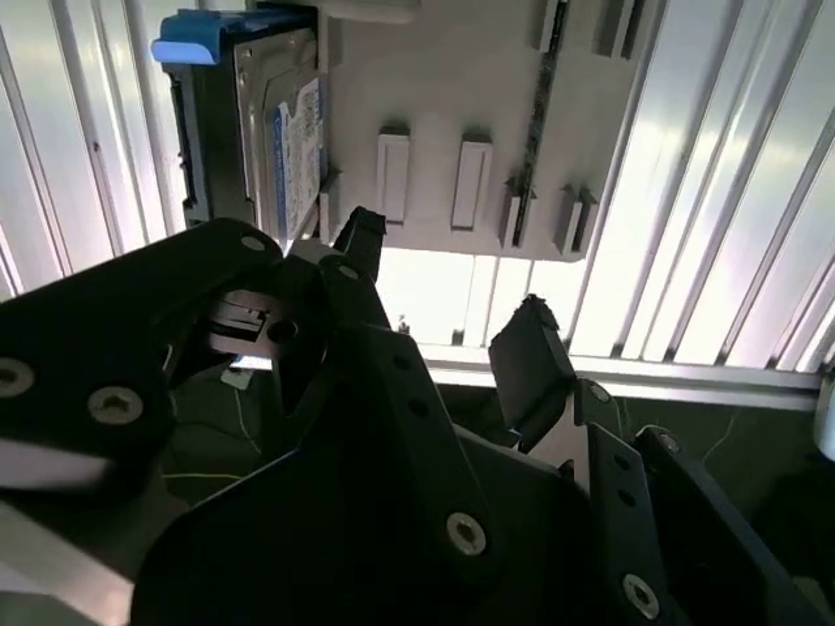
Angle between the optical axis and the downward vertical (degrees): 32°
